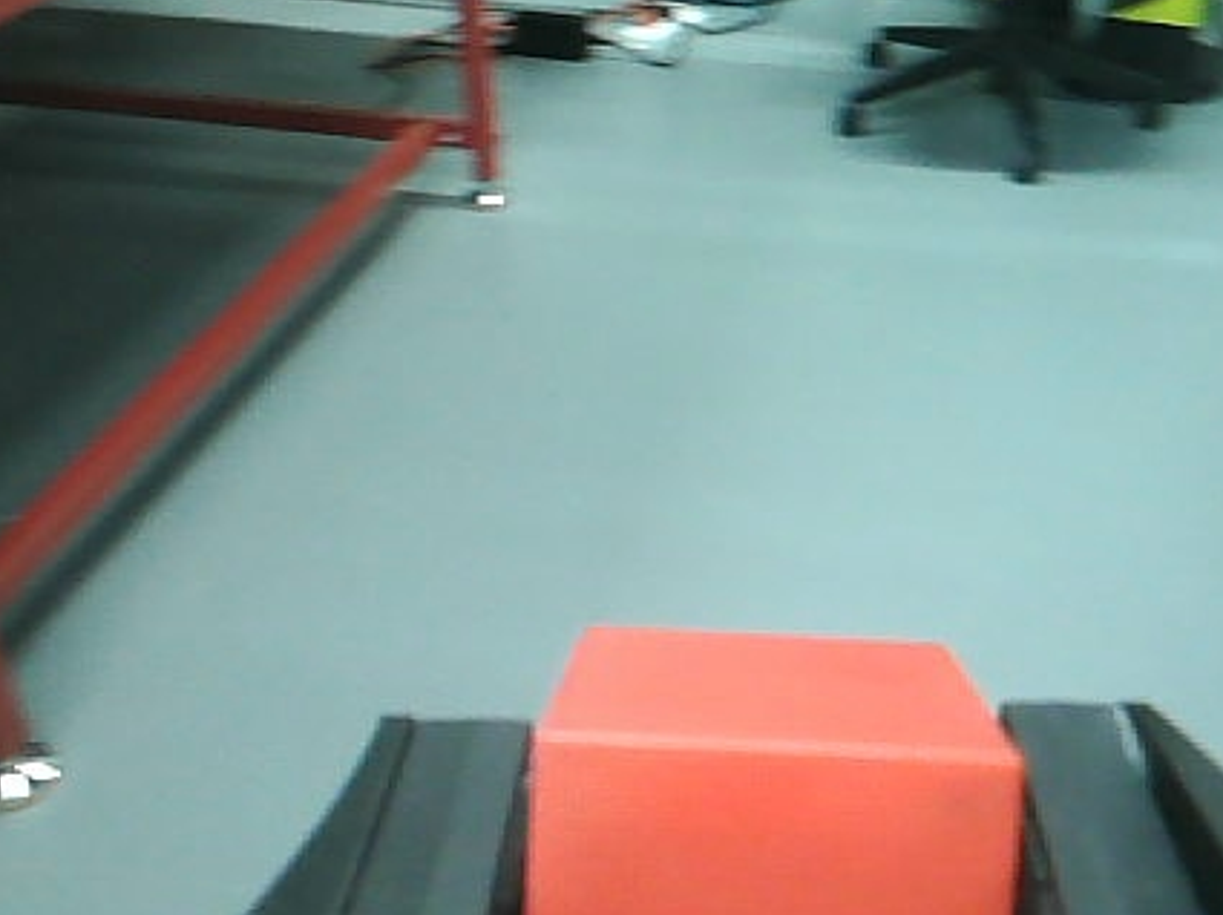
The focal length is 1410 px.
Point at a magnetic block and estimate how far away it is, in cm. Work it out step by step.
Position in the image: (769, 867)
Endpoints: (529, 890), (1012, 911)
Span in pixels = √((1012 - 529)² + (911 - 890)²) = 483 px
Physical span ≈ 3.3 cm
Distance = focal length · physical span / span in pixels = 1410 · 3.3 / 483 = 9.6 cm
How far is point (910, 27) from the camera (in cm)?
290.6
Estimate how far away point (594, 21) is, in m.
3.197
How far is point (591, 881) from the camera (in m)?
0.095
